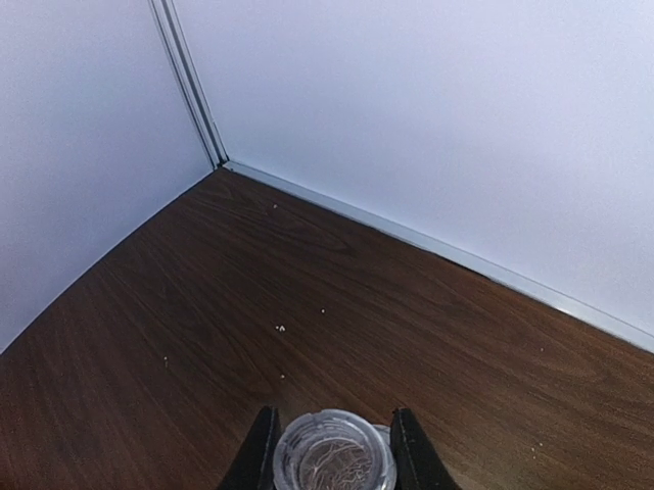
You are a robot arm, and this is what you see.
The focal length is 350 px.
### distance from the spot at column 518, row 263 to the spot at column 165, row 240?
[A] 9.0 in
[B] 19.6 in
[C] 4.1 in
B

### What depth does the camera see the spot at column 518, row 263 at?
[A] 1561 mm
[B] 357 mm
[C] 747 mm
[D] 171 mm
B

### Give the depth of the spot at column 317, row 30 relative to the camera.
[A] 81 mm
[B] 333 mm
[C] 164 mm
B

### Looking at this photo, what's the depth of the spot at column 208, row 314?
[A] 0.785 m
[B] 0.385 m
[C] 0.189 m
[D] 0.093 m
B

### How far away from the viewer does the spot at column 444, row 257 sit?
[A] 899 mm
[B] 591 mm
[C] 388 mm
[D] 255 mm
C

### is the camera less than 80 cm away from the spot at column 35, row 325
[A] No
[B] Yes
B

